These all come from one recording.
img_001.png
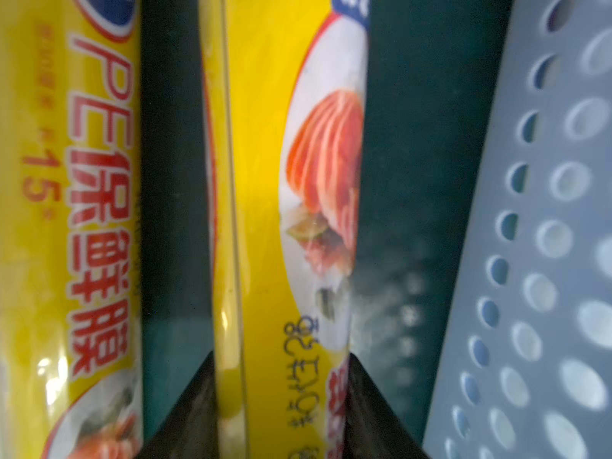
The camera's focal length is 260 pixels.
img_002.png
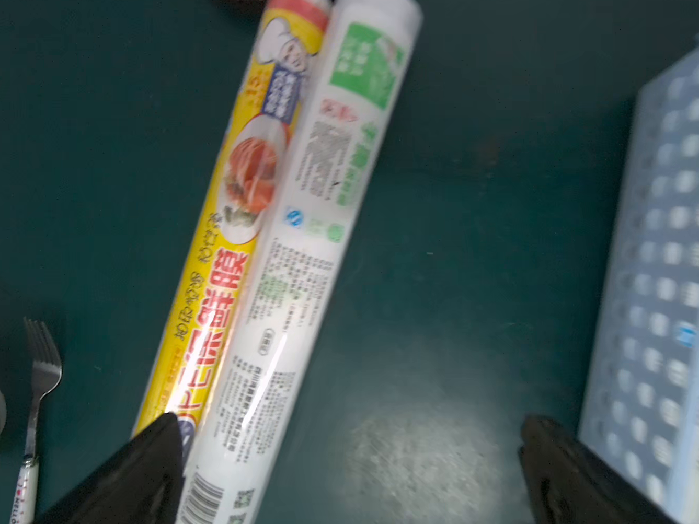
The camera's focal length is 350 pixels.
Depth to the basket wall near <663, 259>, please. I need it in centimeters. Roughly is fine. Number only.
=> 15
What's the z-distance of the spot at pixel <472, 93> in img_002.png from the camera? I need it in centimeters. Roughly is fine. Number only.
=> 20
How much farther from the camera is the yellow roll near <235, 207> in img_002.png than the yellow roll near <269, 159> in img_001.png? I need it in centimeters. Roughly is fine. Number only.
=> 13
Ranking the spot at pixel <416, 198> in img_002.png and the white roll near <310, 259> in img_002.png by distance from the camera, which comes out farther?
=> spot at pixel <416, 198> in img_002.png
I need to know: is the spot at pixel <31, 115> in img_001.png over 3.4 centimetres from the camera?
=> Yes
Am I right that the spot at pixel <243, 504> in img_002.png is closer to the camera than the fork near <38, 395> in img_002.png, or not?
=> Yes
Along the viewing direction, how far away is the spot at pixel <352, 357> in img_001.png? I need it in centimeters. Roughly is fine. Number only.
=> 8
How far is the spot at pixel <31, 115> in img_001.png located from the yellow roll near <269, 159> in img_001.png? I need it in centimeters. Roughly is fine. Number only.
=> 6
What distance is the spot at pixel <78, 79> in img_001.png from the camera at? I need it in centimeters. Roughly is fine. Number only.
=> 6
